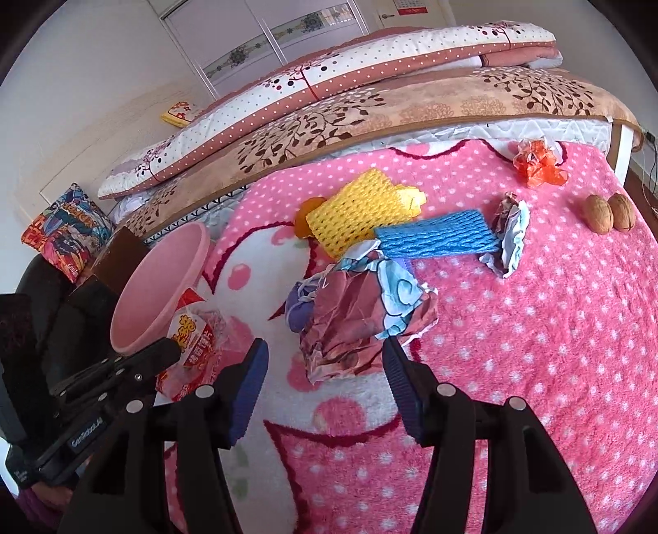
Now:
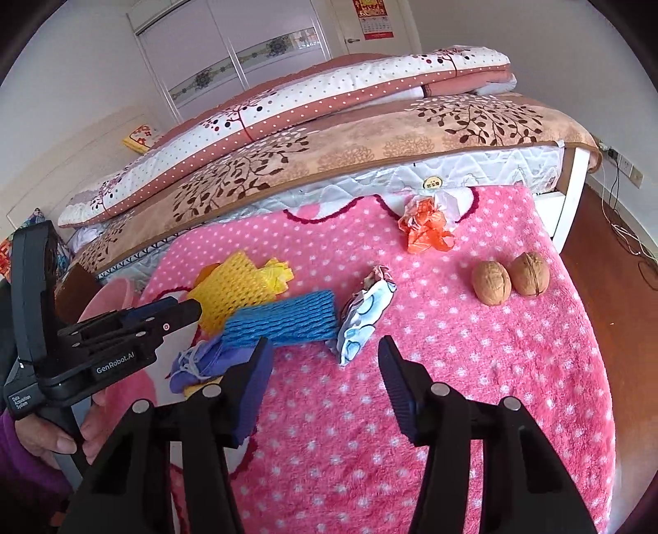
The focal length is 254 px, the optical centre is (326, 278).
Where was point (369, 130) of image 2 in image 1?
[441, 91]
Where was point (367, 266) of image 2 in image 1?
[494, 195]
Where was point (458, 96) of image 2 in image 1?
[513, 67]
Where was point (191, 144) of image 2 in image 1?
[251, 103]
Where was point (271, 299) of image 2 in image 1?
[409, 220]
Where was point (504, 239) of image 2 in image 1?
[593, 185]
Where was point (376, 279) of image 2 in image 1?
[513, 202]
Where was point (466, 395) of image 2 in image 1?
[602, 305]
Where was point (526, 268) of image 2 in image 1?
[621, 204]
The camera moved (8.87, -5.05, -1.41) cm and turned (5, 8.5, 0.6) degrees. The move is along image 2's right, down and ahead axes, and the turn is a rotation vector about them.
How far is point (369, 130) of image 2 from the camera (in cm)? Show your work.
Same point in image 1: (441, 91)
Lens distortion: too large to triangulate
Depth ≈ 45.5 cm
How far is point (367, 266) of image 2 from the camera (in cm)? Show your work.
Same point in image 1: (494, 195)
Lens distortion: too large to triangulate
Depth ≈ 23.3 cm
